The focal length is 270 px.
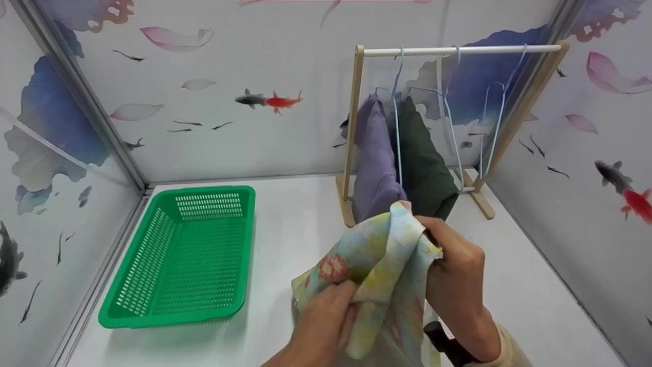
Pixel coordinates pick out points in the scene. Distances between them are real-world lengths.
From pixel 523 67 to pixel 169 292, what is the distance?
3.650 feet

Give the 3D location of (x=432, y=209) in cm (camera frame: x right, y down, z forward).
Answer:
(24.7, 5.8, 60.2)

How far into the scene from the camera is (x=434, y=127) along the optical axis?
34.80 inches

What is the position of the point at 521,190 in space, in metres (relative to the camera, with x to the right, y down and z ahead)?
(0.620, 0.023, 0.837)

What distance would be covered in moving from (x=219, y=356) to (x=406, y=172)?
1.958 feet

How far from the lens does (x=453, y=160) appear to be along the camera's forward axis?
39.06 inches

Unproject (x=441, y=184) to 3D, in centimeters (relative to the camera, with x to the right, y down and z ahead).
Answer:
(26.4, 0.3, 59.5)

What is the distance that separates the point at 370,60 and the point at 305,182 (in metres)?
0.42

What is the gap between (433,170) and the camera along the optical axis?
0.62 metres

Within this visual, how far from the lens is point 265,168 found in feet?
3.15

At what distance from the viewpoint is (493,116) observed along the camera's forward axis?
87.9 centimetres

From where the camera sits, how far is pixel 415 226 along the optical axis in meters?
0.30

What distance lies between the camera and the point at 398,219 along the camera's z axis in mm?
306

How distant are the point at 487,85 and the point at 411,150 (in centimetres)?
33.9

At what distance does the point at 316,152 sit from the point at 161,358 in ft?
2.20

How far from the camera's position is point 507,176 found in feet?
2.94

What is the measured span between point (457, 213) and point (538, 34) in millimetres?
525

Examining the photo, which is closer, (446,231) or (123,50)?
(446,231)

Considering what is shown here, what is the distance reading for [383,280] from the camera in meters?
0.32
